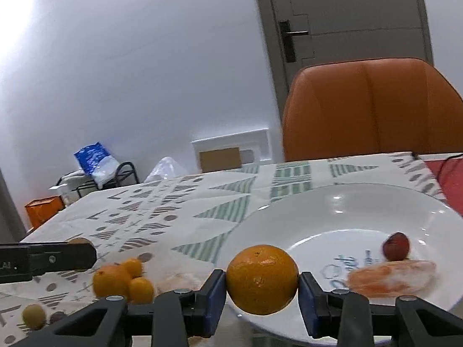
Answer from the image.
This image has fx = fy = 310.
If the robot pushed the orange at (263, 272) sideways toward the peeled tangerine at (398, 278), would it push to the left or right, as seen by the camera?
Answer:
right
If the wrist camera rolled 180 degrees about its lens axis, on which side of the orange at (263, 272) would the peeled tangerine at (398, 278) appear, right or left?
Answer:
left
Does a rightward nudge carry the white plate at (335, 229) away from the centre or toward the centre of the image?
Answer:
away from the centre
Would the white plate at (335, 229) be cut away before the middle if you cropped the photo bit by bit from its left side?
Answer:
no
